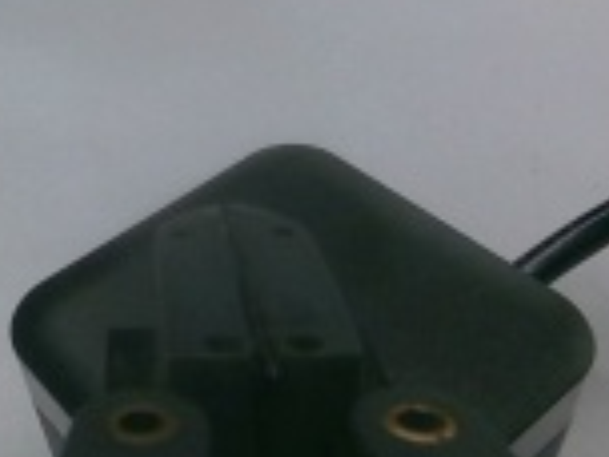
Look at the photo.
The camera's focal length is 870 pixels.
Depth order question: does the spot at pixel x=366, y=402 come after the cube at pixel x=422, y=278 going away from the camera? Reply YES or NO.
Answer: NO
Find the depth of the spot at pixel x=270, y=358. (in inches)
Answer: 3.1 inches
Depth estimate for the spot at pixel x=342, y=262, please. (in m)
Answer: 0.121 meters
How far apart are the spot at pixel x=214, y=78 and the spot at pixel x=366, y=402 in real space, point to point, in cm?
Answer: 19.5 centimeters
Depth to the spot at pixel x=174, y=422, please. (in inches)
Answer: 2.7 inches
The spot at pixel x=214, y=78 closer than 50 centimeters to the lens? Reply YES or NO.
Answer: YES
